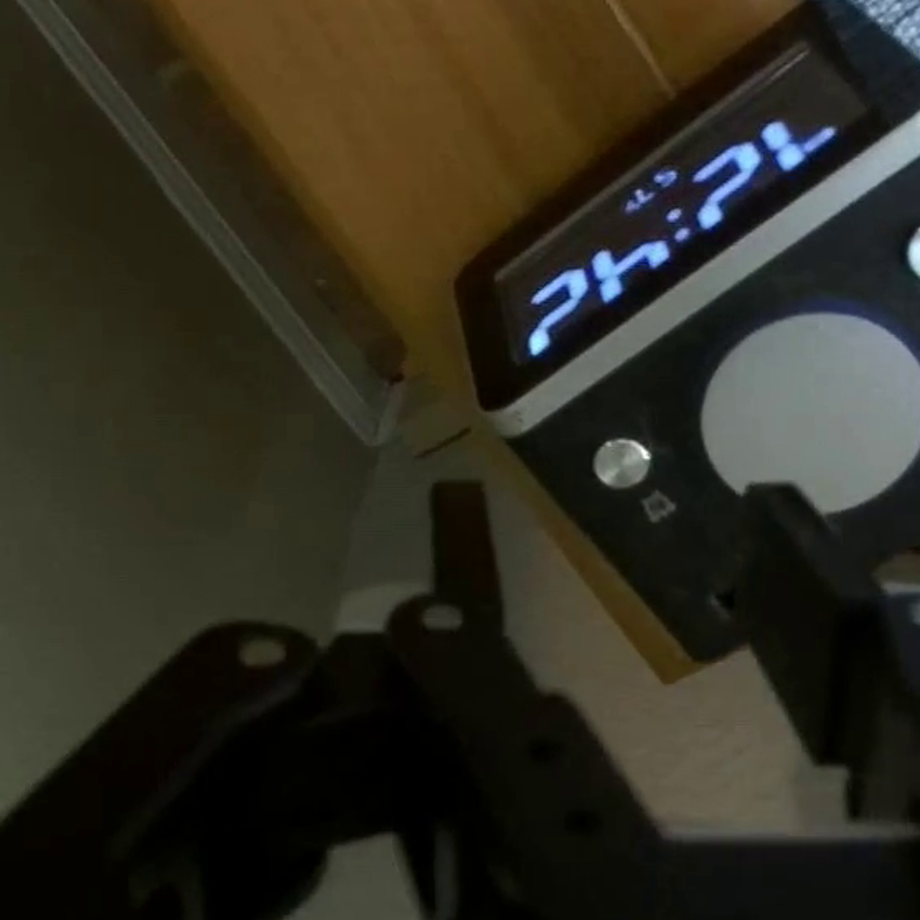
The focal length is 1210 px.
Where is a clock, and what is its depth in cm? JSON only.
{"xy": [787, 304], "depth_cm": 21.0}
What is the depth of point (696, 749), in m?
0.420
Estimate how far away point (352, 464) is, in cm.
86.1
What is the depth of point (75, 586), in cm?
53.4
